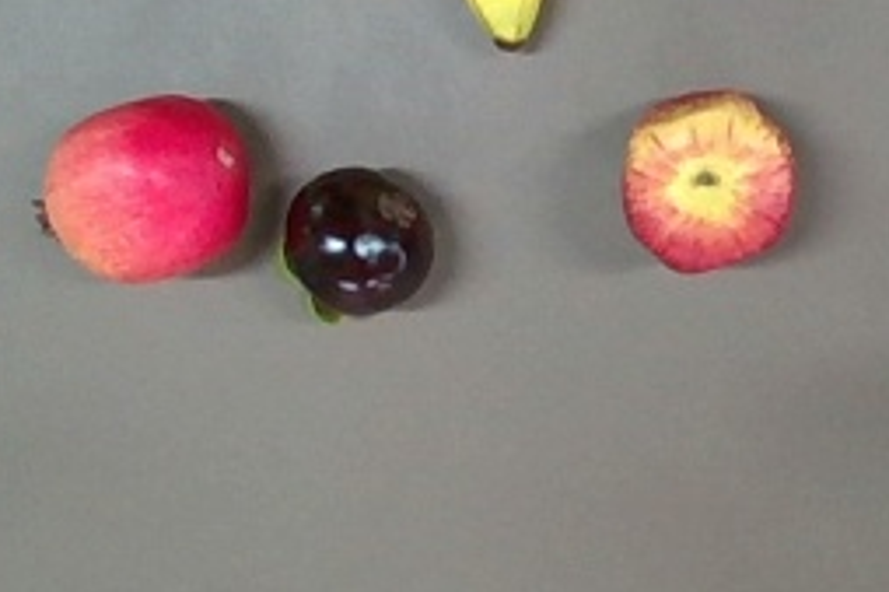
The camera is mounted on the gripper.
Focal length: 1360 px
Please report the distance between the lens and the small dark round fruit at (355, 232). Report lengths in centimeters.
53.4 centimeters
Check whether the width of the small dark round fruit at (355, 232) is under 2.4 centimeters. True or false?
false
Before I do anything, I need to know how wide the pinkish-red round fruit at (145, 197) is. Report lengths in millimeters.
78 millimeters
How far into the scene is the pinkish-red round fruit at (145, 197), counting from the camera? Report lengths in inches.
20.6 inches
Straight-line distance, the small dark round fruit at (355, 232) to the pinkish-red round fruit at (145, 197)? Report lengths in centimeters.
8.1 centimeters
